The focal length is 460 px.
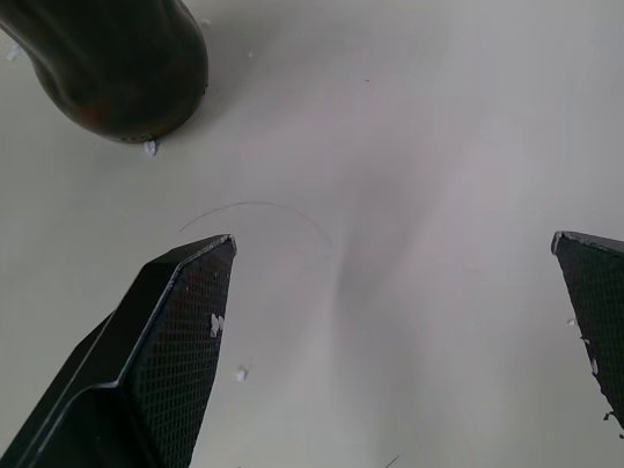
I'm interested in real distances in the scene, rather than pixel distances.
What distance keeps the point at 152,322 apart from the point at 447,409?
9.9cm

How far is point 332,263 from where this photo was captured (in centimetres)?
14.8

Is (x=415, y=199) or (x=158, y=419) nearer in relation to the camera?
(x=158, y=419)

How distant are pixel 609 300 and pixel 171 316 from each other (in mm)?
74

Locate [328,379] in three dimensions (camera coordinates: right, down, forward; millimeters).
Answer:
(5, 43, 137)

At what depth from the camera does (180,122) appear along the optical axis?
15.8 centimetres

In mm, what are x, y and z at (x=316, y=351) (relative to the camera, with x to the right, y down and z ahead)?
(1, 35, 139)

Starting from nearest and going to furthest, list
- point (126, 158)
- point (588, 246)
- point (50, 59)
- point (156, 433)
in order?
point (156, 433), point (588, 246), point (50, 59), point (126, 158)

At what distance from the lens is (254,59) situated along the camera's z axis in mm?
170

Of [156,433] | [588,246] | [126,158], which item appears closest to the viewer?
[156,433]

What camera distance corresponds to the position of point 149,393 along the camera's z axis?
0.205 ft

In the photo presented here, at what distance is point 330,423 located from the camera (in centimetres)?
13.2

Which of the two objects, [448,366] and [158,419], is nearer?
[158,419]

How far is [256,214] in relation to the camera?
0.502ft

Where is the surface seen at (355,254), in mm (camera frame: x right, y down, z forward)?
(14, 6, 149)

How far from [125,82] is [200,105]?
32 mm

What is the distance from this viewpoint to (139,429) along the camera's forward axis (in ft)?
0.200

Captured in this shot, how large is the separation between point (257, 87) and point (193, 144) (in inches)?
1.23

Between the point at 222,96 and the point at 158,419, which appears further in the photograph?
the point at 222,96

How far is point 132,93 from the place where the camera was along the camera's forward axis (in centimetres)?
14.2

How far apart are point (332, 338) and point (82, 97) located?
0.106 meters

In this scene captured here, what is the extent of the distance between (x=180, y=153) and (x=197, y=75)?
0.027 metres

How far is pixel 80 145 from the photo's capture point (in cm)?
16.3
